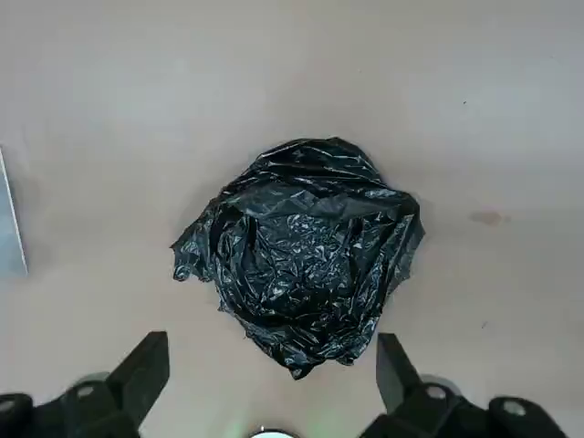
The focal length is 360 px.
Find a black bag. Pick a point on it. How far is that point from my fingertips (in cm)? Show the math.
Where the fingertips would meet: pixel (274, 339), depth ≈ 15.6 cm
Black bag: pixel (305, 244), depth ≈ 60.0 cm
Forward = object depth - fingertip depth = 60.0 - 15.6 = 44.4 cm
Right of the fingertips ≈ 2.8 cm
Down from the fingertips ≈ -1.7 cm
Straight-line distance = √(forward² + right² + down²) = √(44.4² + 2.8² + (-1.7)²) = 44.5 cm
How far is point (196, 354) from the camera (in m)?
0.673
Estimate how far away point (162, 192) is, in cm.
59.0
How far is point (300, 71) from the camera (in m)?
0.538
